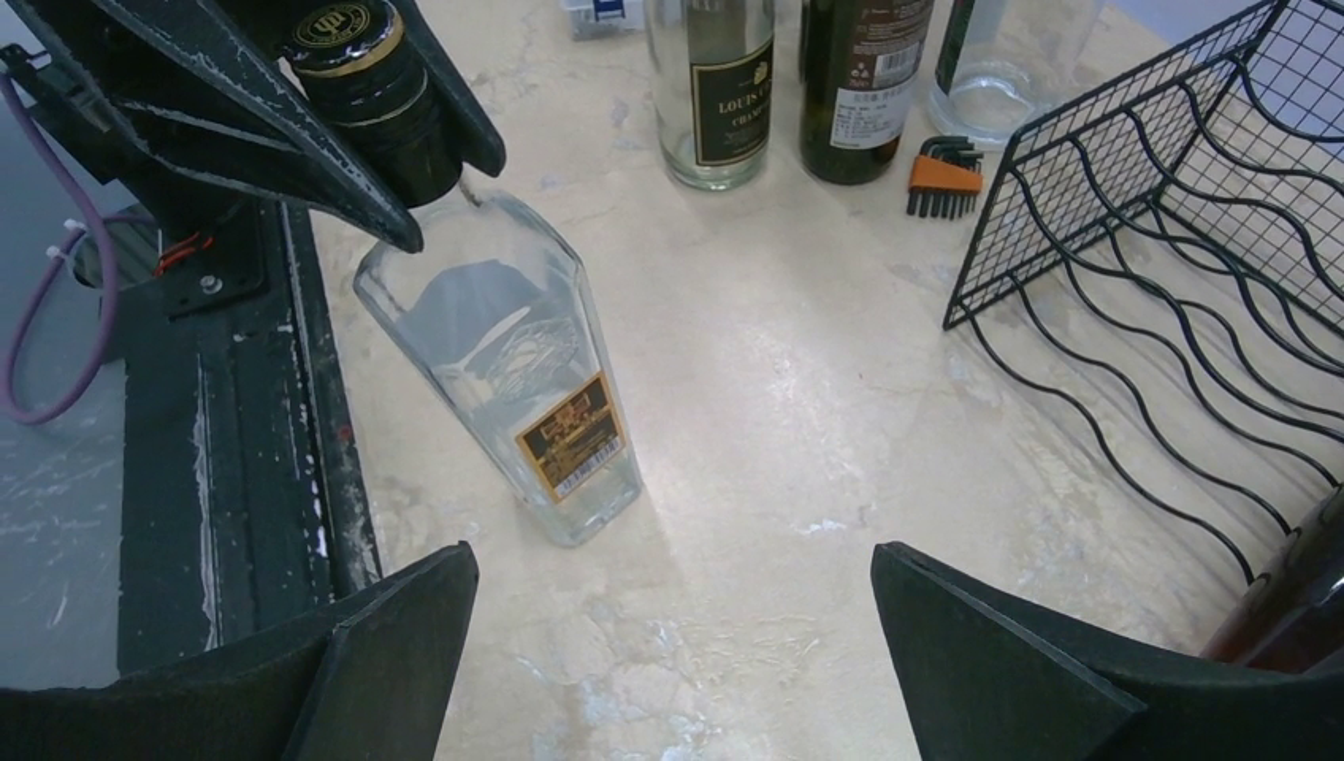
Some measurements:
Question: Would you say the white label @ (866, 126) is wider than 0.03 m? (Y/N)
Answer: Y

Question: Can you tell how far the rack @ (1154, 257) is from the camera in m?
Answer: around 0.452 m

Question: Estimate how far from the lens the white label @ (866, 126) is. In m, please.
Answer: around 0.460 m

